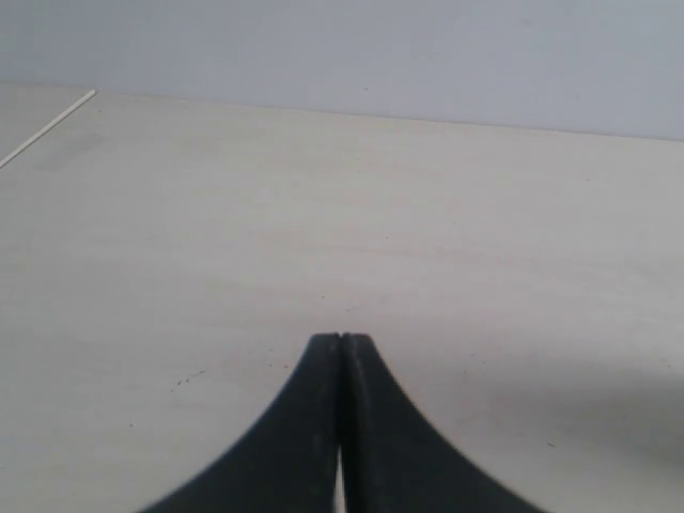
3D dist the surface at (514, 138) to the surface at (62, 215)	19 in
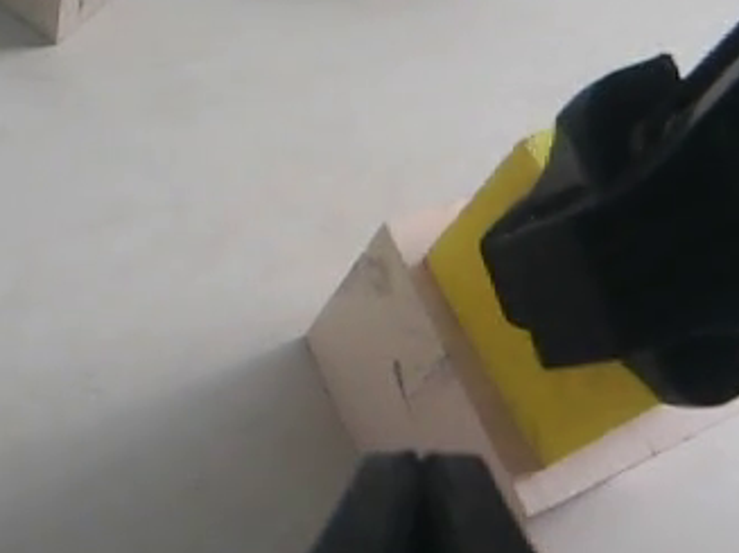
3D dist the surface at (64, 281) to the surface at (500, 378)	5 in
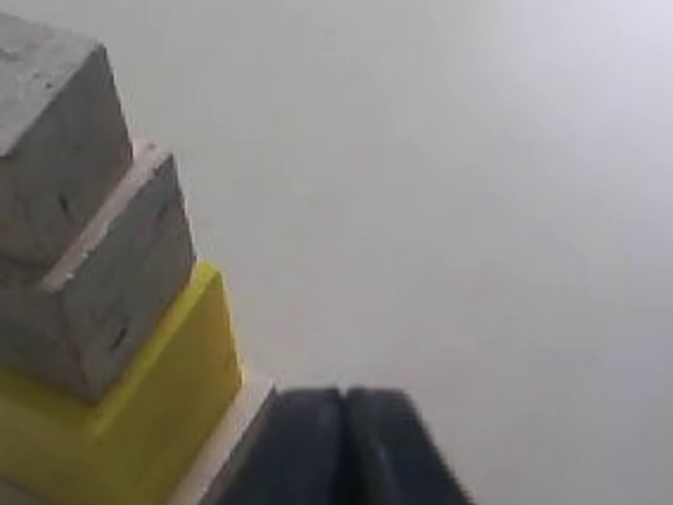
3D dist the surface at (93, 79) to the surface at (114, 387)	3 in
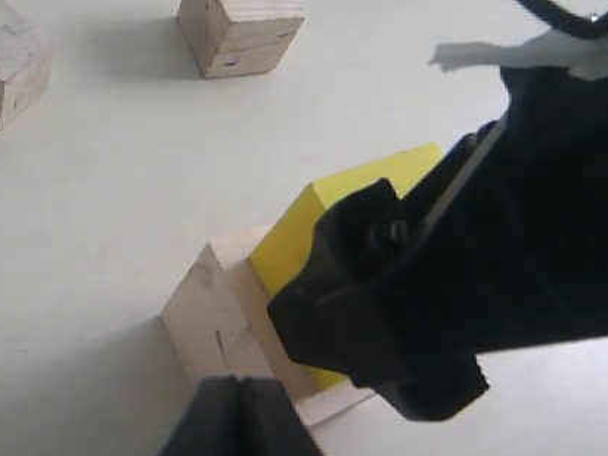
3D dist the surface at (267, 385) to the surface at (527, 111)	4 in
